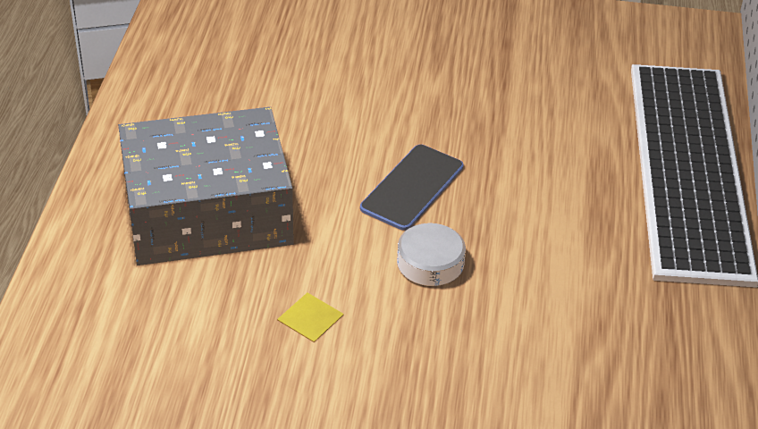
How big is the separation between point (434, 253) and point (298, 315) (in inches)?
7.34

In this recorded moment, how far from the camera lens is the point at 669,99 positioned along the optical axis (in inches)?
79.44

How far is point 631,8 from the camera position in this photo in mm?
2205

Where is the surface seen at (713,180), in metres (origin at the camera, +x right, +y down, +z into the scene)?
(0.449, -0.045, 1.889)

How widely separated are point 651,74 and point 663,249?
1.212 ft

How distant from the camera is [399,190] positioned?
1.869 metres

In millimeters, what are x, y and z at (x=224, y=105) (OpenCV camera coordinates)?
(-219, -154, 2001)

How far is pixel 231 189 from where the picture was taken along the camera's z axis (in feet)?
5.664

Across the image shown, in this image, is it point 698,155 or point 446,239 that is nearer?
point 446,239

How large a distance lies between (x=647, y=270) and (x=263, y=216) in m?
0.490

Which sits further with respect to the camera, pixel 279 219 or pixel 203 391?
pixel 279 219

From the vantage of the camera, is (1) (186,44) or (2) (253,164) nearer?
(2) (253,164)

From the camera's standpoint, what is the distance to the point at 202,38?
2.115m

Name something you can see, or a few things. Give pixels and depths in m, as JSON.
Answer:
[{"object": "phone", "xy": [411, 187], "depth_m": 1.875}, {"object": "can", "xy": [431, 254], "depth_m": 1.746}]

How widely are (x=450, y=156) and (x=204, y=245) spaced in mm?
372

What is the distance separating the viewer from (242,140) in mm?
1794

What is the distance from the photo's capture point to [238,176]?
174.5 cm

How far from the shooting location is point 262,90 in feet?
6.654
